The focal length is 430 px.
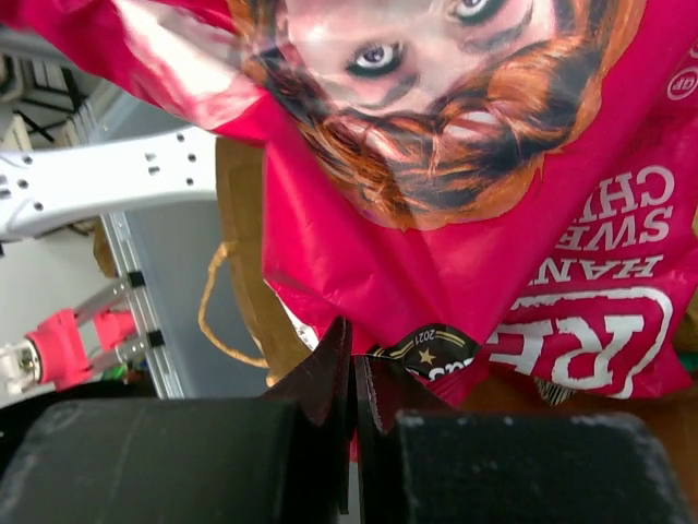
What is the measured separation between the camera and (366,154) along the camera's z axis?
122mm

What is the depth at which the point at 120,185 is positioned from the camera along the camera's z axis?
324mm

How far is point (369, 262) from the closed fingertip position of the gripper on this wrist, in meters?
0.04

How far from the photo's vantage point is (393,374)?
0.09 m

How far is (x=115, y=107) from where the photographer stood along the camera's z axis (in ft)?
2.35

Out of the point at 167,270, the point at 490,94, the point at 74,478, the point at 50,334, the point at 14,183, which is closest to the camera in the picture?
the point at 74,478

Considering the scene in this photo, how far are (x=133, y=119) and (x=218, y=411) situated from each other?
789mm

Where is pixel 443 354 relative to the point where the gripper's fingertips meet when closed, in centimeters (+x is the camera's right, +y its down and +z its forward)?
(2.5, 0.6, -2.9)

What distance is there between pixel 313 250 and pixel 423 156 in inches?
1.58

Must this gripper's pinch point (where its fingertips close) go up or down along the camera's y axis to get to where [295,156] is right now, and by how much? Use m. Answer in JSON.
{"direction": "up", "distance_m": 0.049}

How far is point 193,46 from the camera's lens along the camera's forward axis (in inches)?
4.64

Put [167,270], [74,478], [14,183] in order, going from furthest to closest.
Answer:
[167,270], [14,183], [74,478]

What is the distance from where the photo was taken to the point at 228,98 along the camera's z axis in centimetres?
11.7

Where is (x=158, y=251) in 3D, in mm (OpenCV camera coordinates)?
(-326, -28, 699)

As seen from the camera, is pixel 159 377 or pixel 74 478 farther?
pixel 159 377

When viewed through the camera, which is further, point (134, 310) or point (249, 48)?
point (134, 310)

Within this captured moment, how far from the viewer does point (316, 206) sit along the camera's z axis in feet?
0.38

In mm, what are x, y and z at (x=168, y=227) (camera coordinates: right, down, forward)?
(-298, -65, 673)

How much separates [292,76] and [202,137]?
9.62 inches

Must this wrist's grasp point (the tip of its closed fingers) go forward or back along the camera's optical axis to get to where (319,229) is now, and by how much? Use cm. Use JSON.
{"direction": "back", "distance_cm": 3.3}

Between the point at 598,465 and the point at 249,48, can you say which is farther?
the point at 249,48

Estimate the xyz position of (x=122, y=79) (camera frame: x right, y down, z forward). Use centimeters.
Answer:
(-7.0, -5.6, 12.6)

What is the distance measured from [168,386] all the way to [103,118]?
1.599 ft

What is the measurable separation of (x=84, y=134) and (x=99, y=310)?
1.091 ft

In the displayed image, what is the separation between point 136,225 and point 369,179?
717 mm

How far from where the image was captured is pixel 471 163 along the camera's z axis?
118 mm

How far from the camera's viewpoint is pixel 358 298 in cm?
11.7
